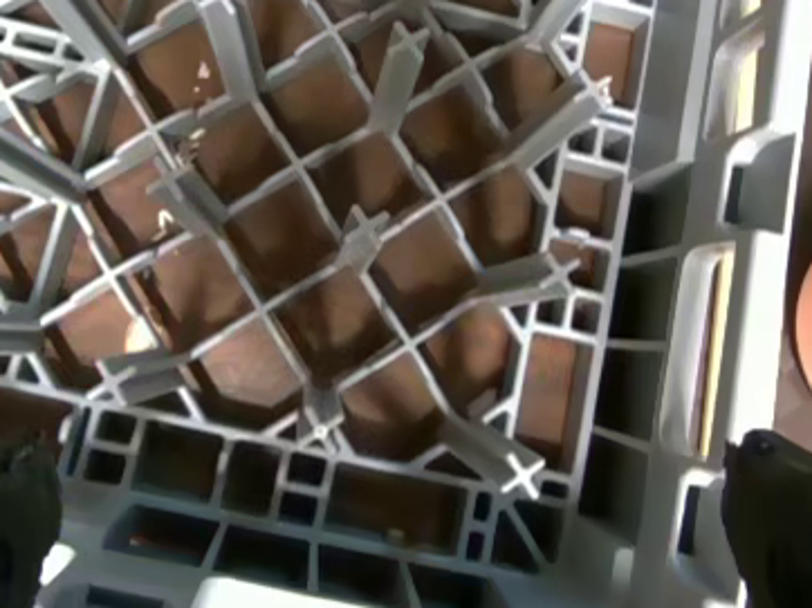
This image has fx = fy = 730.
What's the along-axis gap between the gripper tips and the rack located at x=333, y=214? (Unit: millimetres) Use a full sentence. Moving straight along its axis, the tool tip reaches the level of the rack located at x=333, y=214 after 179 mm.
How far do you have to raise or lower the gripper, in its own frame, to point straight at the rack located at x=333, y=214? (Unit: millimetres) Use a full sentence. In the gripper's own frame, the vertical correction needed to align with the rack located at x=333, y=214 is 50 mm down.
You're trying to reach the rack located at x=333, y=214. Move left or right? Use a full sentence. For alignment with the rack located at x=333, y=214, the direction of travel is left.
